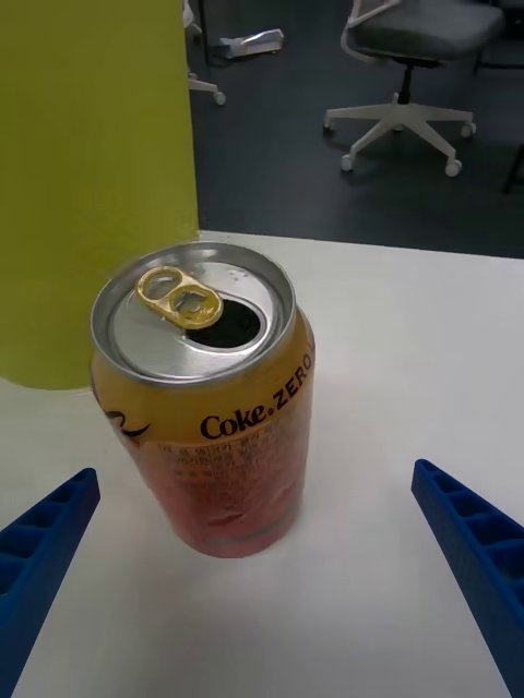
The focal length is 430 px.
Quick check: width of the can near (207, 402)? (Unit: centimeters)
6.0 centimeters wide.

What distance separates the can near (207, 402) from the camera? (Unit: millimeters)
I'd estimate 102 millimeters.

